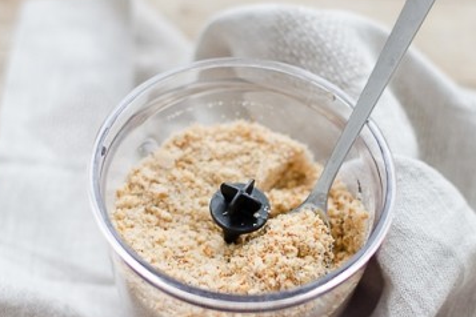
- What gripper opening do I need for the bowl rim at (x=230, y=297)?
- I'd estimate 11 centimetres.
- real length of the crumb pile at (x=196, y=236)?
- It's 10 centimetres long.
